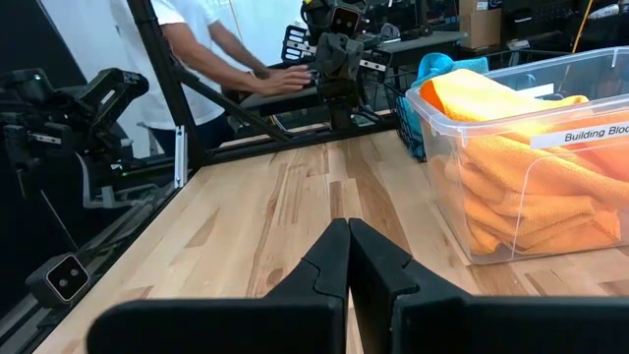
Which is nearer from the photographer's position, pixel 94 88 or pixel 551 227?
pixel 551 227

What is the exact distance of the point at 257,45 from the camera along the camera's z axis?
3.01 m

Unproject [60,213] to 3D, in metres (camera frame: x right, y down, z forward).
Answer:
(-1.779, 0.245, 2.152)

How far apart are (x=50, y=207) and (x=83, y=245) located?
1.292 feet

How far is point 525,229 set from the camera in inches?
11.51

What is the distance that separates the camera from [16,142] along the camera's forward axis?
63.2cm

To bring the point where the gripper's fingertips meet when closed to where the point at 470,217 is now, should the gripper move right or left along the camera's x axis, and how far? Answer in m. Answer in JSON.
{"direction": "right", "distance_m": 0.129}

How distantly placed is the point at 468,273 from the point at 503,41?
241.7 cm

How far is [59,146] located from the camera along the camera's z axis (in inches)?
26.59

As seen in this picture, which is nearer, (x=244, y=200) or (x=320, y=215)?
(x=320, y=215)

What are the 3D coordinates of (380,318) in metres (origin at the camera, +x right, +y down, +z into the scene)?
(0.013, 0.030, 0.068)

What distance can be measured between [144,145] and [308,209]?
2523mm

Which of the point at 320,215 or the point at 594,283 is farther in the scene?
the point at 320,215

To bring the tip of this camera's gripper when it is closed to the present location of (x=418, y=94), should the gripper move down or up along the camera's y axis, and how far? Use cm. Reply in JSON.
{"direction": "up", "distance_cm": 11.2}

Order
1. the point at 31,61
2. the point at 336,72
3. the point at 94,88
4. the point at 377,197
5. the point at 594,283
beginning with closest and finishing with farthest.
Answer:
the point at 594,283
the point at 377,197
the point at 336,72
the point at 94,88
the point at 31,61

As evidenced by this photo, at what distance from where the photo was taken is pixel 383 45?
117.3 centimetres

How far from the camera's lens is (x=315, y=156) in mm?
686

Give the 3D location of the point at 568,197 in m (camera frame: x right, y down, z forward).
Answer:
(0.218, 0.017, 0.280)

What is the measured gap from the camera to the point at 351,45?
51.0 cm

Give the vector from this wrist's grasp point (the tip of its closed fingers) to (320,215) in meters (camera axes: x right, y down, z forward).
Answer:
(-0.011, 0.036, 0.351)

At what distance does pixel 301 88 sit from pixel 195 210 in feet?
2.06

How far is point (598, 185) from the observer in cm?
27.3

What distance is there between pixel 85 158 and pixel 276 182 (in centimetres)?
51.5

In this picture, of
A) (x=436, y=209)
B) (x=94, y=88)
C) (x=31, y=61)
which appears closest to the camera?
(x=436, y=209)

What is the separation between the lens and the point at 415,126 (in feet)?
1.75

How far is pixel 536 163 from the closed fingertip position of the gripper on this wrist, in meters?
0.22

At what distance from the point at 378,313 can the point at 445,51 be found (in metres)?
1.12
